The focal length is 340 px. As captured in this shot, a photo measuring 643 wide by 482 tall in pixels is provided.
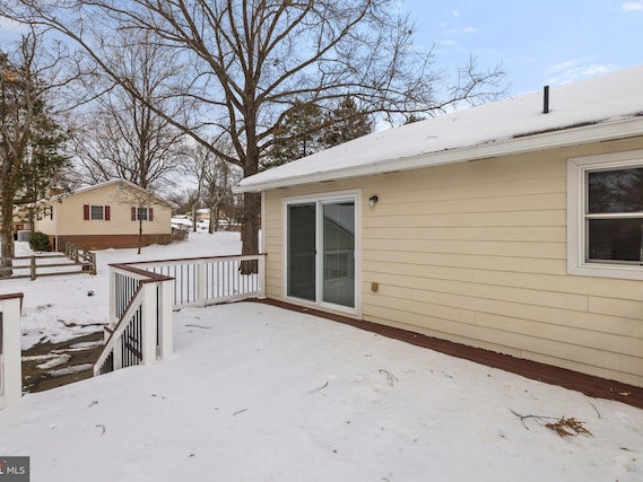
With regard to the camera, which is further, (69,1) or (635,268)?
(69,1)

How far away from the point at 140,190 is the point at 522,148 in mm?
18611

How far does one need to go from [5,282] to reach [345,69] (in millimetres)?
11660

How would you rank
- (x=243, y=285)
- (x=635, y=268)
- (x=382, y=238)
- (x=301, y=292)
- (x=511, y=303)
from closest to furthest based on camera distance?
(x=635, y=268) → (x=511, y=303) → (x=382, y=238) → (x=301, y=292) → (x=243, y=285)

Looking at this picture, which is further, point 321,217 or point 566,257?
point 321,217

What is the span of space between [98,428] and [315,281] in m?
3.71

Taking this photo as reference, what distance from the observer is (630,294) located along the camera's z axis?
2.94 meters

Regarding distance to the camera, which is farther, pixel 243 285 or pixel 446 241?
pixel 243 285

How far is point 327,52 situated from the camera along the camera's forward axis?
10.3m

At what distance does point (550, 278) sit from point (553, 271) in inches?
2.7

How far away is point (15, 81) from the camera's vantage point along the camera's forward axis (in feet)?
32.8

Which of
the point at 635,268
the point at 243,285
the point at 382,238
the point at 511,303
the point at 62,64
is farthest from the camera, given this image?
the point at 62,64

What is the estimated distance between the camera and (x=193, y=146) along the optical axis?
25492 mm

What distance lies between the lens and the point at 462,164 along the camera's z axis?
3.89 metres

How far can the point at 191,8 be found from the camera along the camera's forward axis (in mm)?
9402

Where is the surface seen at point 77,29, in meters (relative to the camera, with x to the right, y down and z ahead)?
(-6.73, -5.82, 9.16)

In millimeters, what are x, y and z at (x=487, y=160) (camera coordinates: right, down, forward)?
(1786, -864, 3696)

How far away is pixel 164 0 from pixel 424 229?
380 inches

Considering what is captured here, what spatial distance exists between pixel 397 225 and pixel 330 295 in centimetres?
166

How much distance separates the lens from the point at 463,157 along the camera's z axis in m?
3.48

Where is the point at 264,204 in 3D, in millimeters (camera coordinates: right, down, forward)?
(-1090, -693, 6474)

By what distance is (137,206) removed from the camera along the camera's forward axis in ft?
59.8

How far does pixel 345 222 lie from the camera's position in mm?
5171
